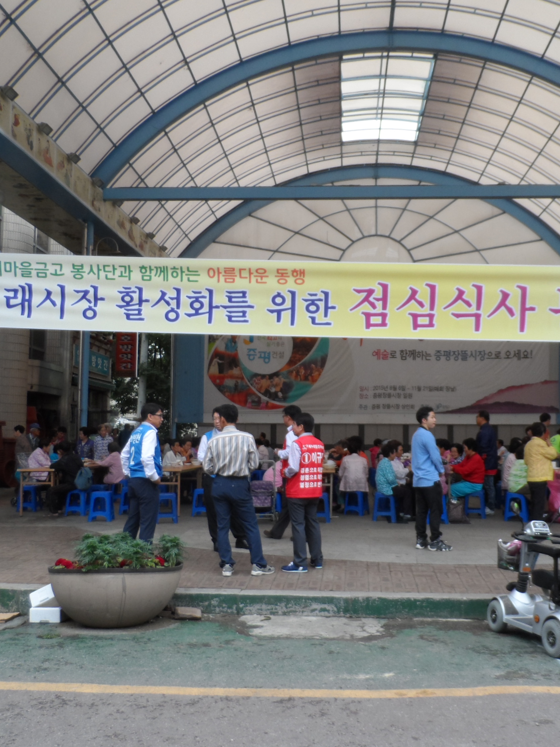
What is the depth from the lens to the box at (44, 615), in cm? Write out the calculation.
Edges: (28, 615), (64, 614)
Real span parallel to the image plane ~ 31.2 cm
Span in pixels = sqrt((64 - 28)**2 + (615 - 614)**2) = 36 px
Focal length ~ 690 px
Depth = focal length * real span / span in pixels = 690 * 31.2 / 36 = 598.0 cm
